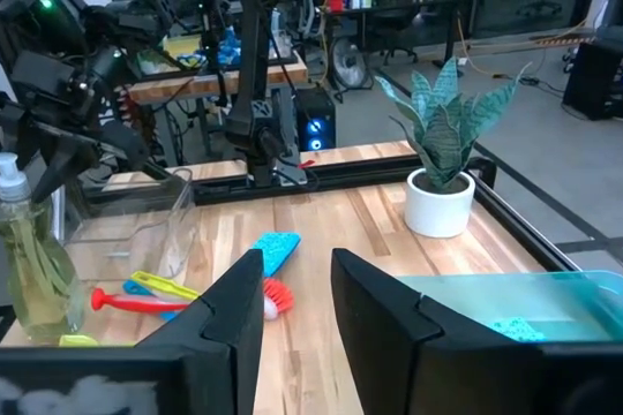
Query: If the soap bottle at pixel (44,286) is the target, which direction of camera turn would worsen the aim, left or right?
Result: Right
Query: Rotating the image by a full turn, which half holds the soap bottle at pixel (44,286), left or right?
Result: Left
